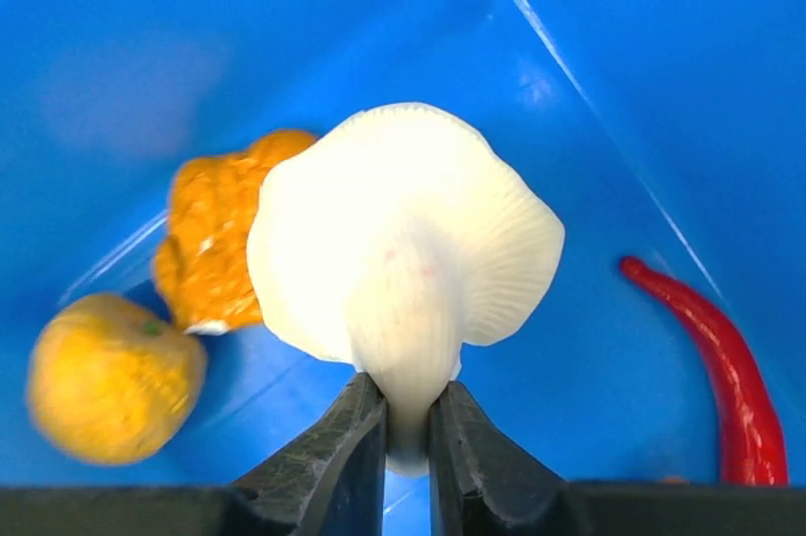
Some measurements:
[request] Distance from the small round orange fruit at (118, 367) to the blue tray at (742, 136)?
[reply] Just about 22.0 centimetres.
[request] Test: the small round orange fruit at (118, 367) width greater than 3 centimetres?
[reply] yes
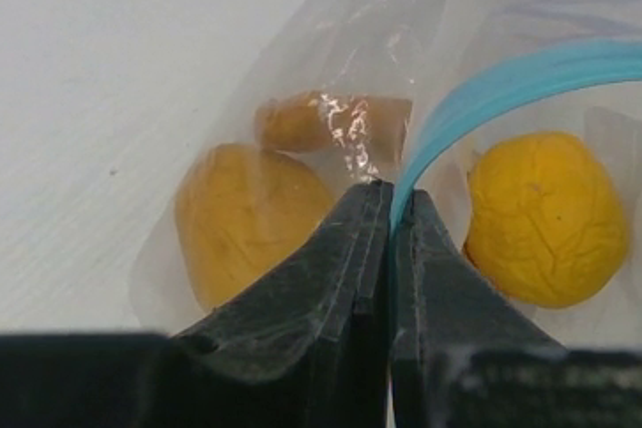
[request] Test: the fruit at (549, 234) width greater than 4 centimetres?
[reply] yes
